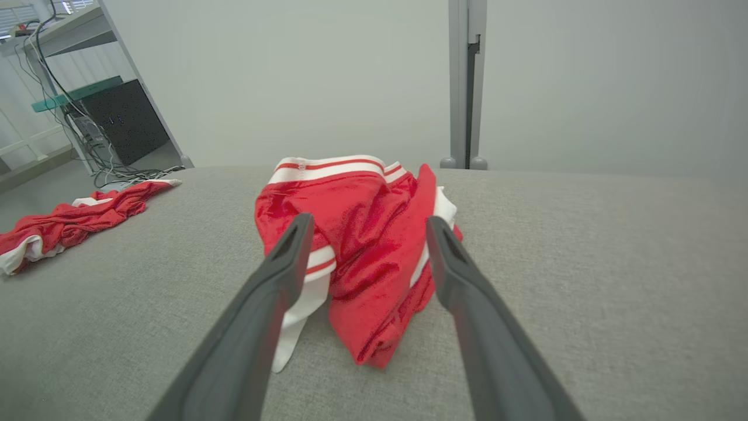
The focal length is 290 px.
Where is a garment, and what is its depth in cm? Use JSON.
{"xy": [362, 234], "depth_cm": 19.2}
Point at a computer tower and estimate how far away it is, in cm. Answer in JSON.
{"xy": [87, 135], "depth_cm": 176.1}
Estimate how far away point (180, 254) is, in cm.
33.4
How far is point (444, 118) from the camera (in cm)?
65.4
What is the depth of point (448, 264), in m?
0.083
